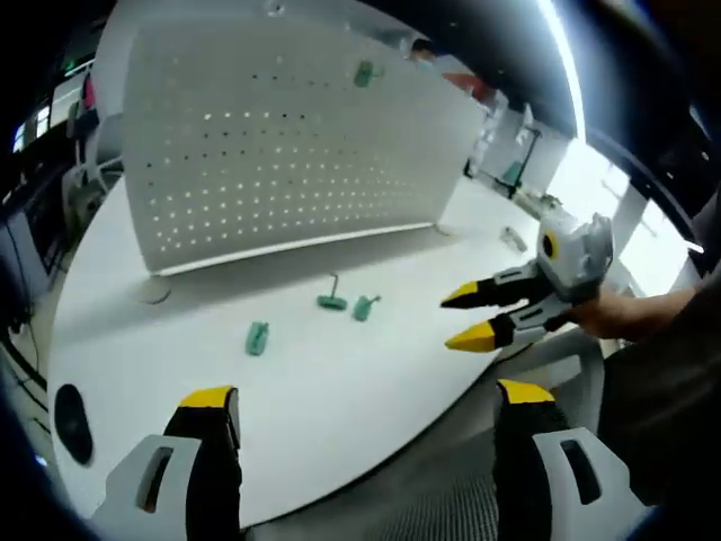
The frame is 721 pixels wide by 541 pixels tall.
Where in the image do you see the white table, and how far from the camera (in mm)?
(338, 395), 246 mm

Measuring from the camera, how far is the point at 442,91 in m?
0.353

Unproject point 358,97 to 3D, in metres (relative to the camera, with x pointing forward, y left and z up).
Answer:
(0.288, 0.008, 0.268)

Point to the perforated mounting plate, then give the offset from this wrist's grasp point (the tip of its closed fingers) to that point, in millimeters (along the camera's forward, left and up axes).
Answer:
(270, 158), offset (162, 126, 213)

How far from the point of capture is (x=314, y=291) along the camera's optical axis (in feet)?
1.173

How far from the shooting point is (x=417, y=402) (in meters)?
0.259

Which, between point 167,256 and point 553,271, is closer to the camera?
point 553,271

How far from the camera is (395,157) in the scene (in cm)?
41.9

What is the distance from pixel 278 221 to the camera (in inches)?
14.49

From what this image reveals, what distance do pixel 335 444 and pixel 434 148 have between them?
1.818 ft

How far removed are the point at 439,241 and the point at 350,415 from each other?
497mm

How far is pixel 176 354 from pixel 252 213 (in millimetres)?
229

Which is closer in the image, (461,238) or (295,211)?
(295,211)

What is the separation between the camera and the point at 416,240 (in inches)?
22.59

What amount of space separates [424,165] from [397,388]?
445 millimetres

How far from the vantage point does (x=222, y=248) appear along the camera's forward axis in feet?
1.083

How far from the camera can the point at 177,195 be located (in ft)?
0.752

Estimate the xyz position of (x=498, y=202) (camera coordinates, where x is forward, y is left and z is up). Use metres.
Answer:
(1.396, -0.919, 0.501)

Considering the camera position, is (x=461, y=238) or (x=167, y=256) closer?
(x=167, y=256)
